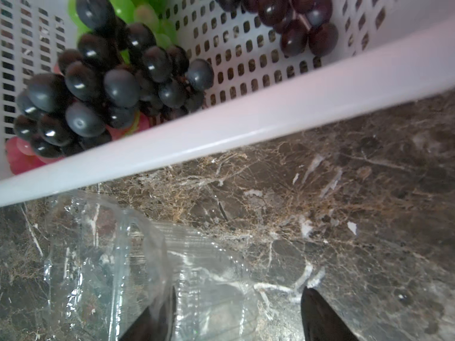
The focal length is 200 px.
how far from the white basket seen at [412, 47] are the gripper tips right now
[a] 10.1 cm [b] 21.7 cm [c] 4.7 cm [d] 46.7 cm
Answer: a
